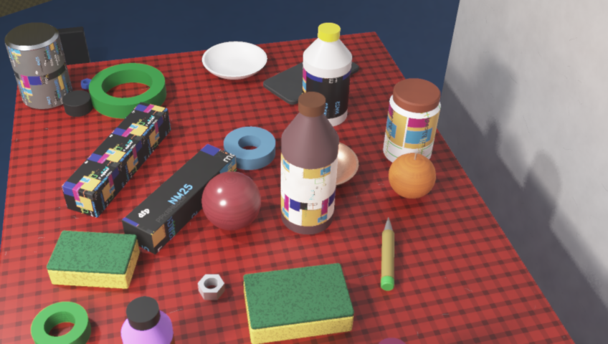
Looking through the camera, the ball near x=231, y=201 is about 31.3 in away.
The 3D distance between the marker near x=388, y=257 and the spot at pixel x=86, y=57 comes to 78.4 in.
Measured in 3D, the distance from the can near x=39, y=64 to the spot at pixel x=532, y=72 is 28.6 in.
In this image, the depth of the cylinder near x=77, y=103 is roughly 39.2 in.
